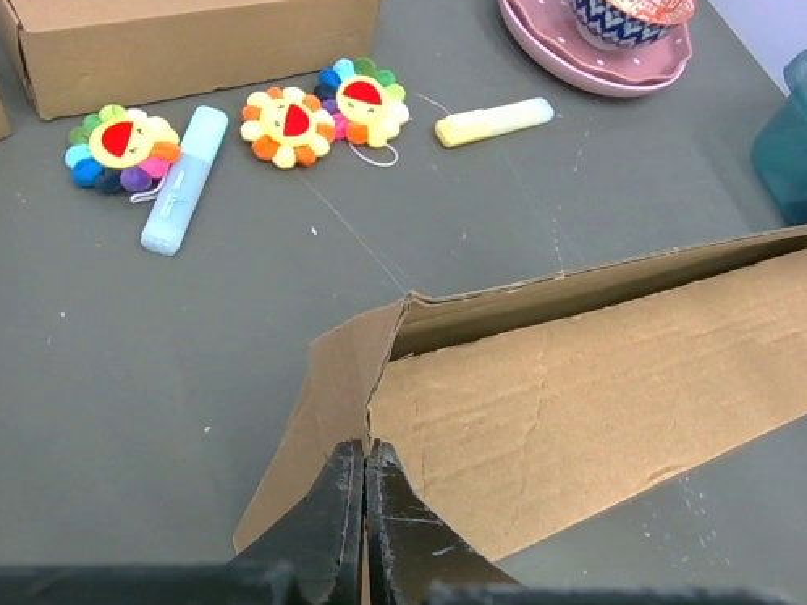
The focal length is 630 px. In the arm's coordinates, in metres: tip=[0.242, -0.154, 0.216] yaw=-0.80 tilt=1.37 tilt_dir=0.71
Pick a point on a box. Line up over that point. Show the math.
Box: at (89, 49)
Spot straight below the gripper: (263, 596)
Offset right in the image ≈ -0.139 m
Offset up in the image ≈ 0.308 m
Image right, in the arm's axes = (cos(yaw), sin(yaw)) = (cos(-0.80), sin(-0.80)) = (0.697, -0.717)
Image up, in the arm's axes = (-sin(yaw), cos(yaw)) = (0.717, 0.697)
Move = offset right × image right + offset up × image up = -0.139 × (0.697, -0.717) + 0.308 × (0.717, 0.697) = (0.124, 0.314) m
Target = tip + move = (0.242, -0.154) + (0.124, 0.314) = (0.366, 0.160) m
Length of the move = √(0.124² + 0.314²) = 0.338 m
Lined up before the move (within 0.02 m)? 0.338 ≥ 0.02, so no
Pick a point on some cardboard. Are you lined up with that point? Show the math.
Cardboard: at (536, 401)
Spot straight below the gripper: (263, 596)
Offset right in the image ≈ 0.062 m
Offset up in the image ≈ 0.033 m
Image right, in the arm's axes = (cos(yaw), sin(yaw)) = (cos(-0.80), sin(-0.80)) = (0.697, -0.717)
Image up, in the arm's axes = (-sin(yaw), cos(yaw)) = (0.717, 0.697)
Move = offset right × image right + offset up × image up = 0.062 × (0.697, -0.717) + 0.033 × (0.717, 0.697) = (0.067, -0.021) m
Target = tip + move = (0.242, -0.154) + (0.067, -0.021) = (0.309, -0.175) m
Length of the move = √(0.067² + (-0.021)²) = 0.070 m
Lined up (within 0.02 m)? 0.070 ≥ 0.02, so no
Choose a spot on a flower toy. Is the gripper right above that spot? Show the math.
Flower toy: at (291, 133)
Spot straight below the gripper: (263, 596)
Offset right in the image ≈ -0.007 m, ignoring height (the point only appears right of the landing spot because of the viewpoint)
Offset up in the image ≈ 0.304 m
Image right, in the arm's axes = (cos(yaw), sin(yaw)) = (cos(-0.80), sin(-0.80)) = (0.697, -0.717)
Image up, in the arm's axes = (-sin(yaw), cos(yaw)) = (0.717, 0.697)
Move = offset right × image right + offset up × image up = -0.007 × (0.697, -0.717) + 0.304 × (0.717, 0.697) = (0.213, 0.217) m
Target = tip + move = (0.242, -0.154) + (0.213, 0.217) = (0.455, 0.063) m
Length of the move = √(0.213² + 0.217²) = 0.304 m
Lined up (within 0.02 m)? 0.304 ≥ 0.02, so no
